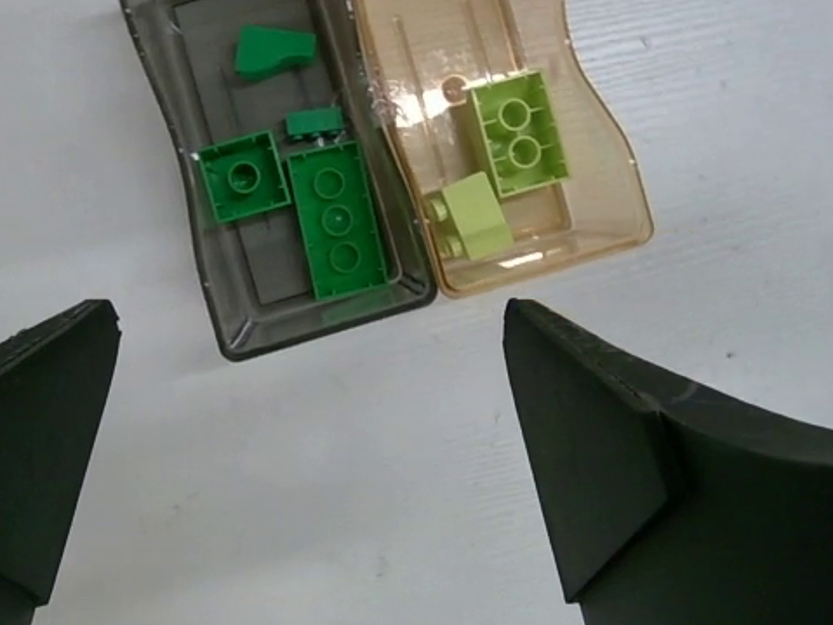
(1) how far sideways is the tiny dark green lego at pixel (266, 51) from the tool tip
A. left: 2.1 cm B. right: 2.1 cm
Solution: A.
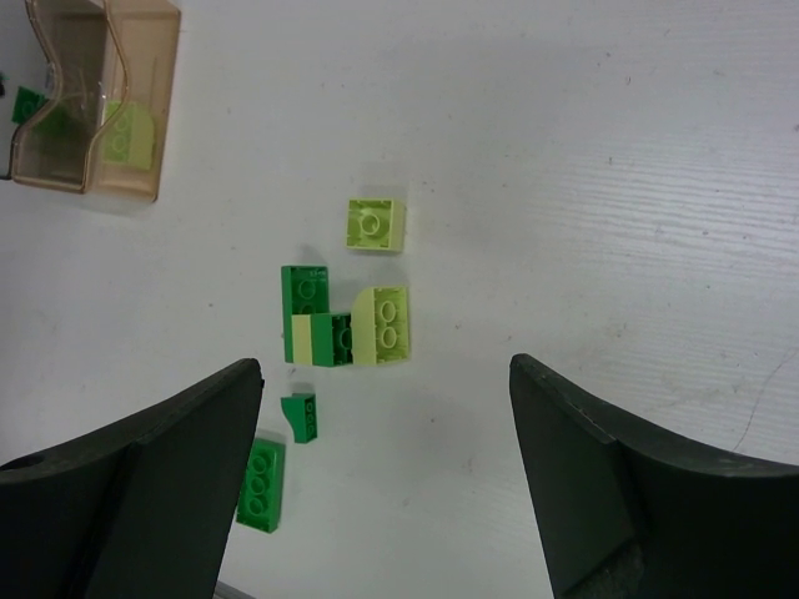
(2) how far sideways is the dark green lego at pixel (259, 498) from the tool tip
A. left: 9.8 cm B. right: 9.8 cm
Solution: A.
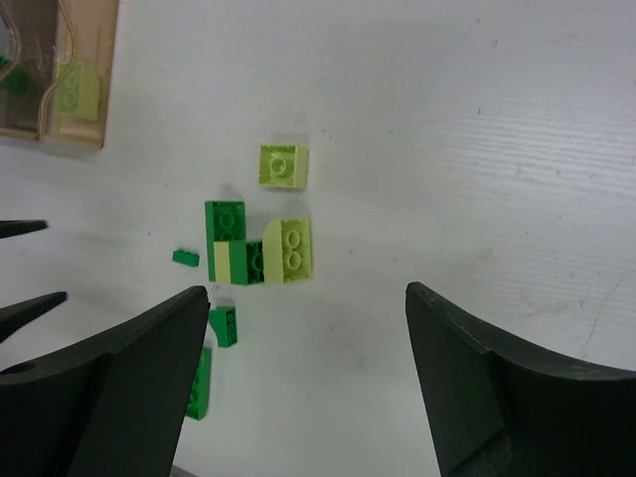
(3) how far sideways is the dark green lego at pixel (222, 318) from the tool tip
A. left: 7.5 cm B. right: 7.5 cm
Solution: A.
